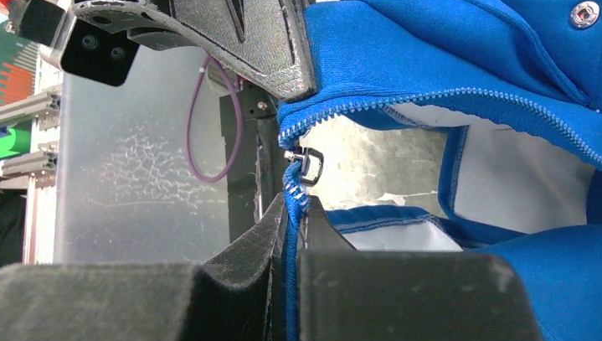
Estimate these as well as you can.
- the spot at pixel (343,48) depth from viewpoint: 134 millimetres
- foreground pick, the spot at pixel (487,0) vs the spot at pixel (275,149): The spot at pixel (487,0)
- the spot at pixel (238,80) distance from viewpoint: 566 millimetres
- farther one between the spot at pixel (43,136) and the spot at pixel (23,30): The spot at pixel (43,136)
